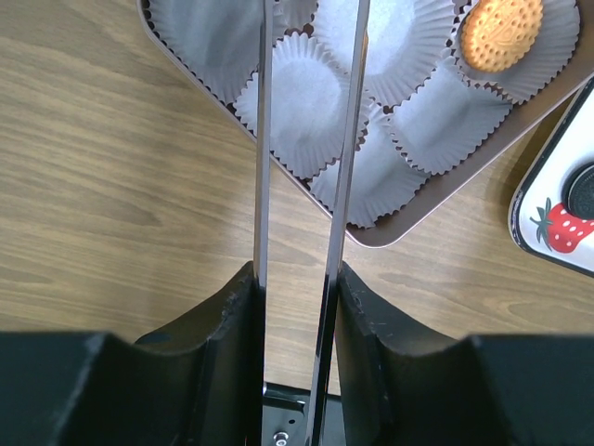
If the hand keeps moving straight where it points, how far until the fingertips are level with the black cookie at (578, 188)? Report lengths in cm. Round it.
It's 11 cm.
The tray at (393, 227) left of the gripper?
No
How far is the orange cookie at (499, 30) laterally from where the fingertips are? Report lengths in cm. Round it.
12 cm right or so.
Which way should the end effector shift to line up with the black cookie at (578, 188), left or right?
Confirmed: right.
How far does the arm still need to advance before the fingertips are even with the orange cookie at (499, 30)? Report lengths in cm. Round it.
About 14 cm.
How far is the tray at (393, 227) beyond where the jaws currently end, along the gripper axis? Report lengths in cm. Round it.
6 cm more.
